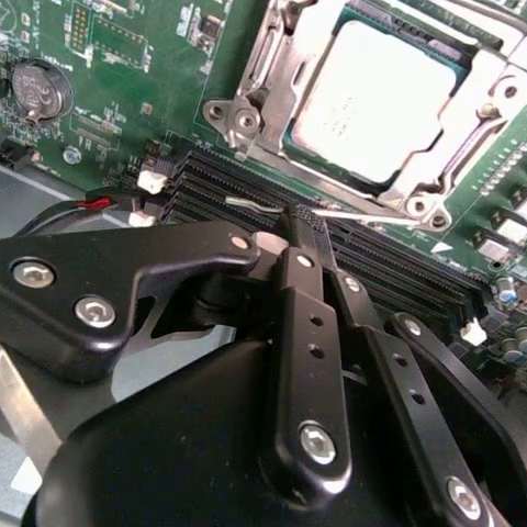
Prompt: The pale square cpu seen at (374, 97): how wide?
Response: 43 mm

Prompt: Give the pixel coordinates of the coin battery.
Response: (35, 88)

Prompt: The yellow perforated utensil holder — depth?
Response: Not in frame

